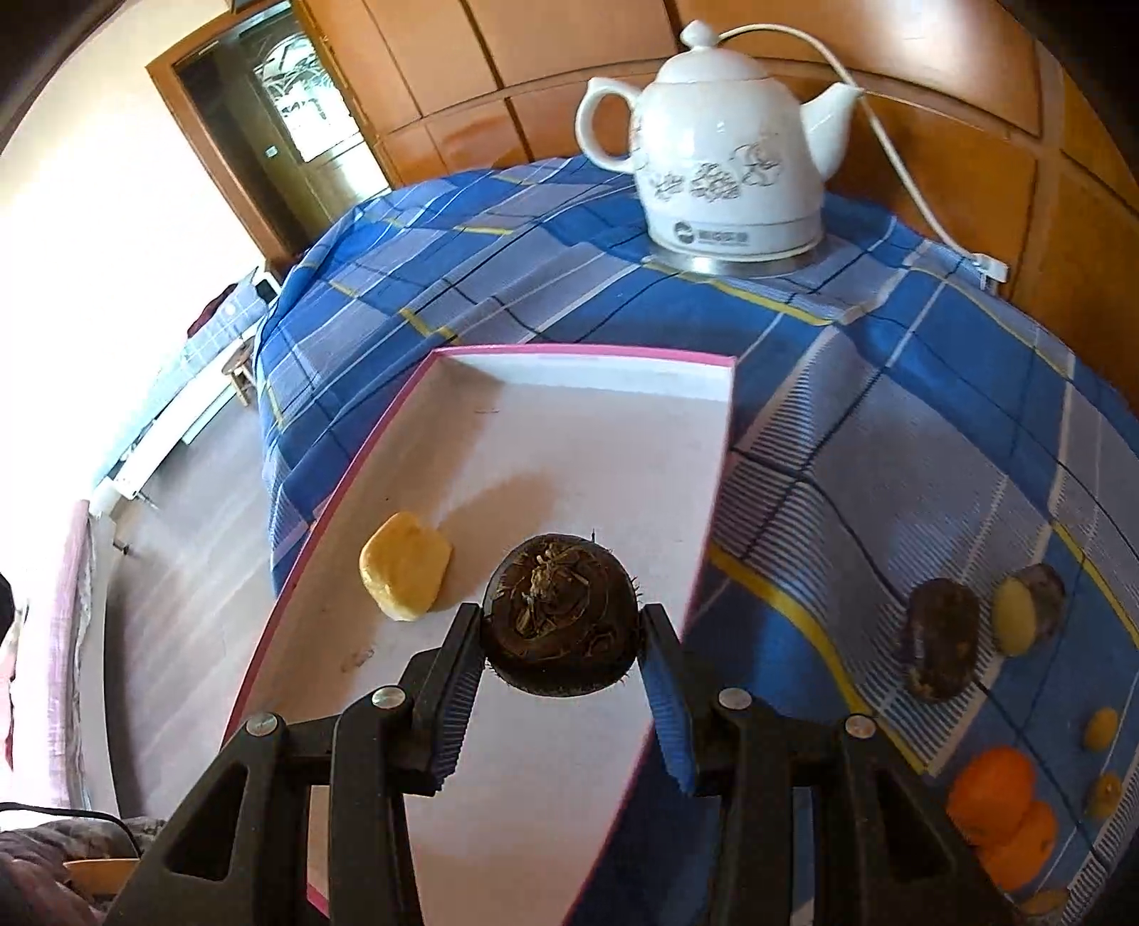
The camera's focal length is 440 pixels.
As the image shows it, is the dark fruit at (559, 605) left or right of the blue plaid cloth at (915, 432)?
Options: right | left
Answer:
left
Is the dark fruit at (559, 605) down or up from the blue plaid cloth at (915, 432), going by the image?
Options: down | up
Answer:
down
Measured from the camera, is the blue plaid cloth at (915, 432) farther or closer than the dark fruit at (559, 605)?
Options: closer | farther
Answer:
farther
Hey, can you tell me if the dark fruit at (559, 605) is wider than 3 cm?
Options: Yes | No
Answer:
Yes
